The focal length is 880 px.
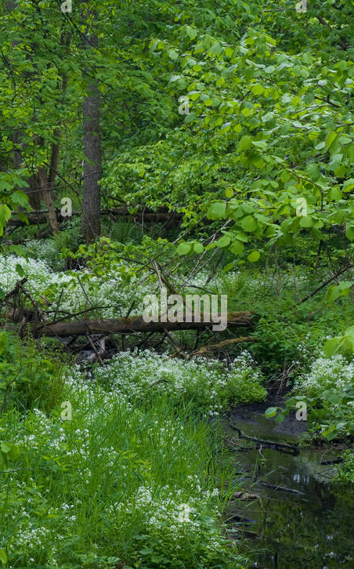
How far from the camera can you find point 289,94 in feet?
20.7

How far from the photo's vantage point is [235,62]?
6.89m

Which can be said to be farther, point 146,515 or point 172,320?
point 172,320

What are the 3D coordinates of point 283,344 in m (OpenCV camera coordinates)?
(1.80, 1.01, 14.68)

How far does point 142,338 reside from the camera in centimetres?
1461

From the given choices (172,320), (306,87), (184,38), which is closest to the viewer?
(306,87)

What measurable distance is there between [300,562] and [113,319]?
6.32 metres

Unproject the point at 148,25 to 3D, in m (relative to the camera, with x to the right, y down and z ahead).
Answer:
(-0.48, -4.38, 15.24)

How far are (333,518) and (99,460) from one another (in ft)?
9.68

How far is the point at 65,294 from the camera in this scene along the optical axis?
50.3ft

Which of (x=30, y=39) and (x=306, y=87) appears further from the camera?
(x=30, y=39)

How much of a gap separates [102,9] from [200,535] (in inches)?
375

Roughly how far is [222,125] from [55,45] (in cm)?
815

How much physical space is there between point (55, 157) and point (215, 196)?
30.8 ft

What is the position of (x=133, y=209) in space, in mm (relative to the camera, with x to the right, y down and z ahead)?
(-992, -1698, 20228)

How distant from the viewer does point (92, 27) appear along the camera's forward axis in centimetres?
1507

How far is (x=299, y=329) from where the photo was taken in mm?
14980

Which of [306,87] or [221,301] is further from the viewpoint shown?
[221,301]

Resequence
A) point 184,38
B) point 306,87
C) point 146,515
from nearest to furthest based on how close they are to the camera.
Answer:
point 306,87 < point 146,515 < point 184,38

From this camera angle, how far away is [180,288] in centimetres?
1265

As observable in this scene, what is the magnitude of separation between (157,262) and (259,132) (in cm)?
696

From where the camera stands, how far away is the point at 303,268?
17.1 m

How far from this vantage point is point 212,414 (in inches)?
483
